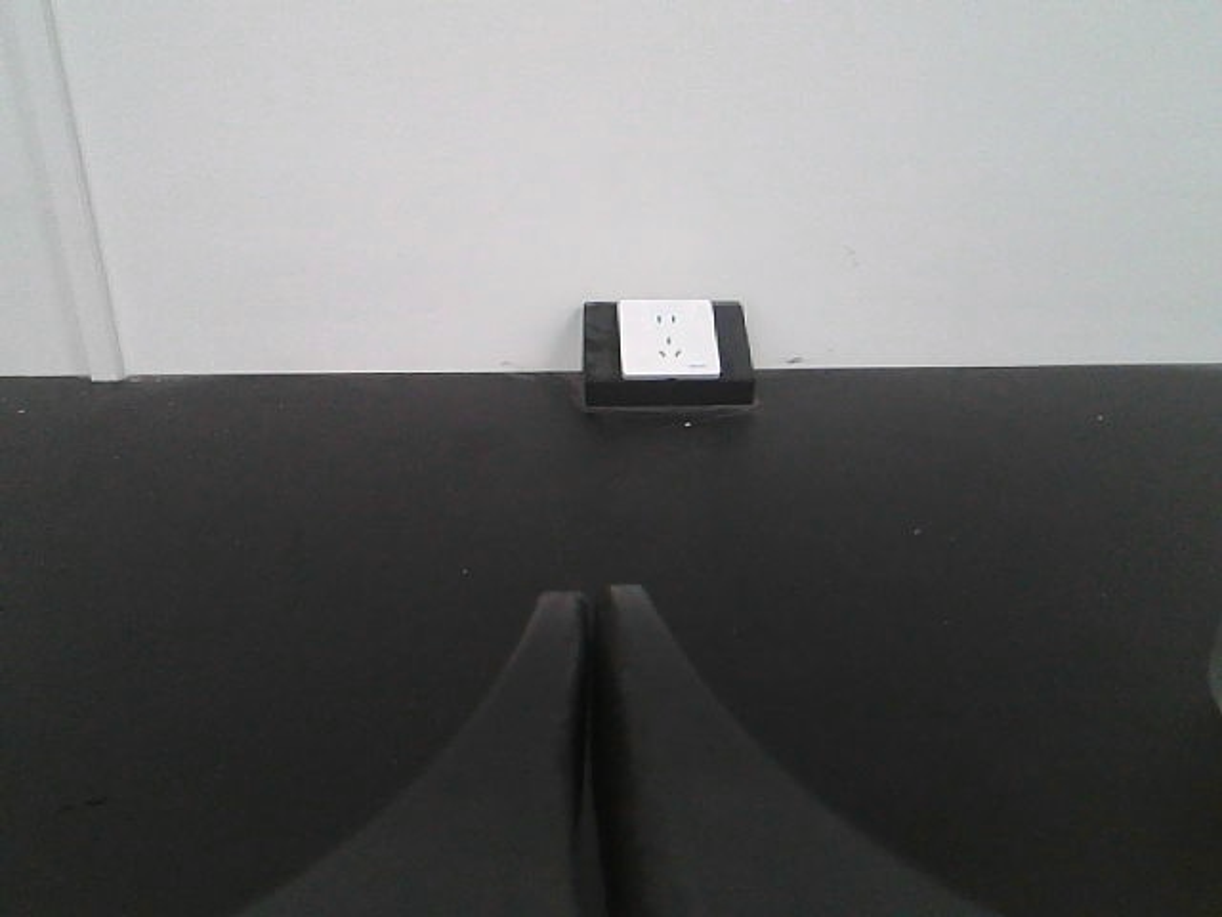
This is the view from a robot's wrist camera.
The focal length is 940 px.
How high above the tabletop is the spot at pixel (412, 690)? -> 0.000 m
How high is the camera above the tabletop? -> 0.322 m
